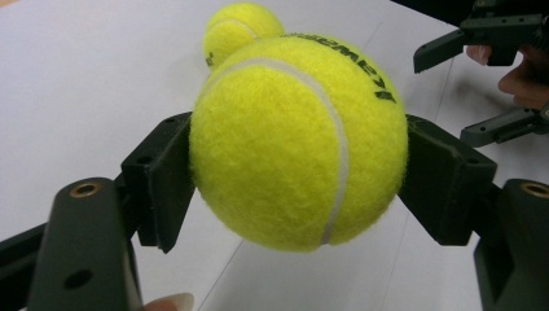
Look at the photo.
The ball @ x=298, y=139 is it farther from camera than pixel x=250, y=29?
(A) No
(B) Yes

A

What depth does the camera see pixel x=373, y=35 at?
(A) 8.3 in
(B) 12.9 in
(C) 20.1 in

B

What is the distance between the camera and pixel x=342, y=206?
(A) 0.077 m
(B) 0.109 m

A

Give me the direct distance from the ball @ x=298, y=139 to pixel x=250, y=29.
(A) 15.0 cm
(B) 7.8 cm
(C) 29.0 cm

A

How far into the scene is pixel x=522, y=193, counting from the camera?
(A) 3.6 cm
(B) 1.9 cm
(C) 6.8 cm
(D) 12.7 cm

C

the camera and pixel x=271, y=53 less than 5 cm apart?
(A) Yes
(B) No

B

